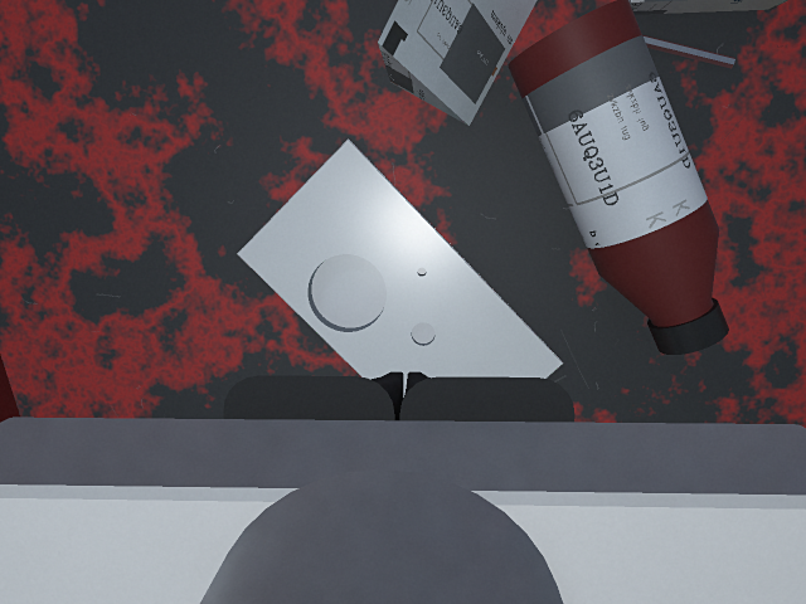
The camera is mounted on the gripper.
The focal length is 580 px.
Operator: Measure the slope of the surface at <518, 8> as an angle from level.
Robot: About 60°.
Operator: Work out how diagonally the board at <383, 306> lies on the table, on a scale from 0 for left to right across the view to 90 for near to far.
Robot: About 46°.
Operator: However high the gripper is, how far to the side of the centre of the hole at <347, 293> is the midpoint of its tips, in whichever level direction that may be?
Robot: About 3 centimeters.
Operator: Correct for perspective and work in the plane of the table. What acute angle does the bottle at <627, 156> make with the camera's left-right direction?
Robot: About 64°.
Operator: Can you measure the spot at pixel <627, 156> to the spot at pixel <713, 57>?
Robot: About 8 centimeters.
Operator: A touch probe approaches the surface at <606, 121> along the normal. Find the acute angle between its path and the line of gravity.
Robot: About 14°.
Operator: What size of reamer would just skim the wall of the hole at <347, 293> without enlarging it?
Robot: About 4 centimeters.
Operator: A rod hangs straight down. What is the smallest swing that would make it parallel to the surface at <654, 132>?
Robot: About 70°.
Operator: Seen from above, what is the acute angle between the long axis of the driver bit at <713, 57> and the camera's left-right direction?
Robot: About 14°.
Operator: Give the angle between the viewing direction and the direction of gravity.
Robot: About 11°.
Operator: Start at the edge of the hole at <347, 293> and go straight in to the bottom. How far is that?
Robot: About 1 centimeter.
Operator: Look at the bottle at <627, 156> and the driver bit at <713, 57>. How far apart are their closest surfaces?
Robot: About 1 centimeter.
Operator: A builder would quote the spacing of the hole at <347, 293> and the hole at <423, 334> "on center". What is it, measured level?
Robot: About 4 centimeters.
